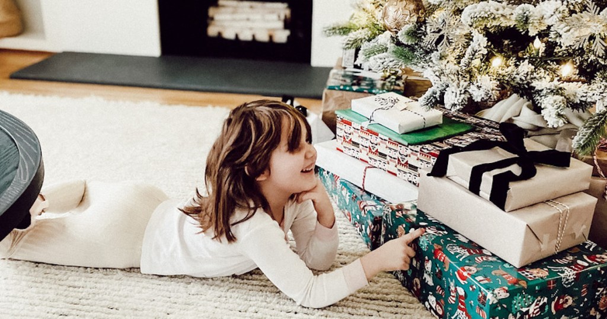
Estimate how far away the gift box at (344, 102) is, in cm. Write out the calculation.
Endpoints: (322, 95), (370, 95)
Physical size ≈ 15.6 cm
Size in the image = 370 - 322 = 48 px
Focal length ≈ 580 px
Depth = focal length * physical size / size in the image = 580 * 15.6 / 48 = 188.5 cm
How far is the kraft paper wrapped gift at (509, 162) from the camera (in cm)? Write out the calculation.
Endpoints: (428, 174), (591, 166)
Physical size ≈ 31.2 cm
Size in the image = sqrt((591 - 428)^2 + (174 - 166)^2) = 163 px
Depth = focal length * physical size / size in the image = 580 * 31.2 / 163 = 111.0 cm
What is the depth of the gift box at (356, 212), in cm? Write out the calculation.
Endpoints: (316, 166), (377, 246)
Physical size ≈ 25.5 cm
Size in the image = sqrt((377 - 316)^2 + (246 - 166)^2) = 101 px
Depth = focal length * physical size / size in the image = 580 * 25.5 / 101 = 146.4 cm
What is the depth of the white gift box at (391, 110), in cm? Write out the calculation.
Endpoints: (351, 102), (442, 122)
Physical size ≈ 23.6 cm
Size in the image = sqrt((442 - 351)^2 + (122 - 102)^2) = 93 px
Depth = focal length * physical size / size in the image = 580 * 23.6 / 93 = 147.2 cm
